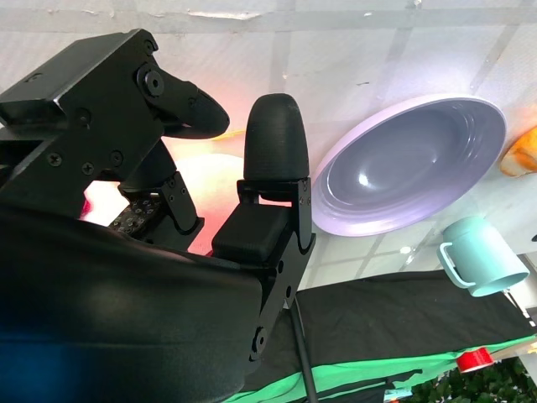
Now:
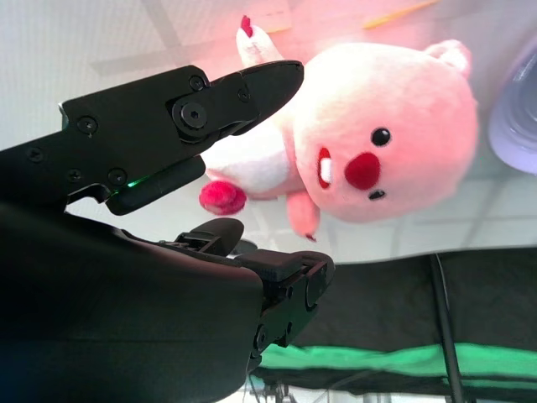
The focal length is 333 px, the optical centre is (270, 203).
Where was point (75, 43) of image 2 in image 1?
out of view
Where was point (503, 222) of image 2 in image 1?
[332, 265]
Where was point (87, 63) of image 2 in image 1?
out of view
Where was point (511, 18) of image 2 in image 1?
[312, 139]
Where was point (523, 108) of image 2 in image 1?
[330, 193]
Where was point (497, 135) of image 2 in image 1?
[315, 213]
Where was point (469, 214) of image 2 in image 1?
[308, 262]
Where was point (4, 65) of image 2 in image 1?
out of view
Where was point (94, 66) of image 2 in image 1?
out of view
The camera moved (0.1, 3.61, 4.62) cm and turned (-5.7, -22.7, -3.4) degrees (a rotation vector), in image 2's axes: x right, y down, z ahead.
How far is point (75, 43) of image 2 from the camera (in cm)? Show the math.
Same point in image 1: out of view, so can't triangulate
Depth by eye ≈ 22.4 cm
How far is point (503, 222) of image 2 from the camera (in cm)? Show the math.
Same point in image 1: (332, 265)
Lens distortion: small
Without the rotation = (332, 265) rotated by (5.7, 22.7, 3.4) degrees = (482, 247)
Parallax in y = 247 − 222 = 25 px
Pixels from centre = 247 − 203 = 44 px
Depth = (focal length × move down − pixels from centre × move ahead) ÷ parallax = (333 × 3.61 − 44 × 4.62) ÷ 25 = (1202.13 − 203.28) ÷ 25 = 998.85 ÷ 25 = 40.0 cm
